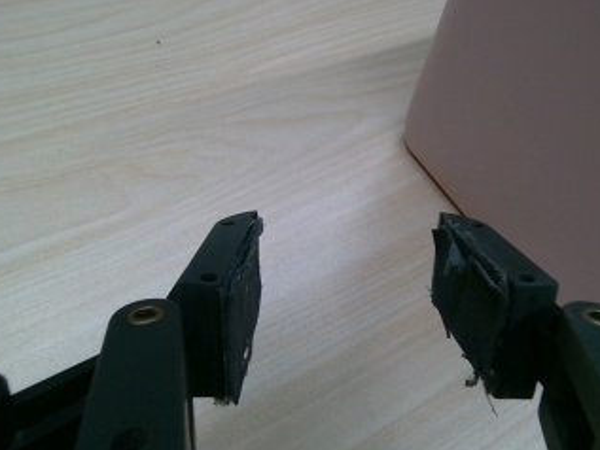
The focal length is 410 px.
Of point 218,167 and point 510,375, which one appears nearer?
point 510,375

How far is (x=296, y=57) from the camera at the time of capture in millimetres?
242

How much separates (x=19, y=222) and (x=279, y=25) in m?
0.18

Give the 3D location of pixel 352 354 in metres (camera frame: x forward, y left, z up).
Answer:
(0.151, -0.020, -0.048)

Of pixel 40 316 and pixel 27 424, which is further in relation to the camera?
pixel 40 316

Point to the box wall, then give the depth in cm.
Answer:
[576, 140], 11.9 cm

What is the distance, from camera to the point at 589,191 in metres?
0.12

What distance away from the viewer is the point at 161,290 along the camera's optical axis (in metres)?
0.16

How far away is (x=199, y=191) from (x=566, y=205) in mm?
143

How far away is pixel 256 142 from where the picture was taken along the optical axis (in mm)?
204

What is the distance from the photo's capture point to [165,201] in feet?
0.59

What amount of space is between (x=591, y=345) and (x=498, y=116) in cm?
10.2

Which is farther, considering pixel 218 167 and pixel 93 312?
pixel 218 167

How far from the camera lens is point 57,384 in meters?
0.07

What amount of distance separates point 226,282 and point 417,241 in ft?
0.40

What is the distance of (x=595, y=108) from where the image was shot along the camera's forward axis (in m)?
0.11

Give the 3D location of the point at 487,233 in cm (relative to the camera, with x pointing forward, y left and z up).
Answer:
(9.1, -4.2, -0.2)

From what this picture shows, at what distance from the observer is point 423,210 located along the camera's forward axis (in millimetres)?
188
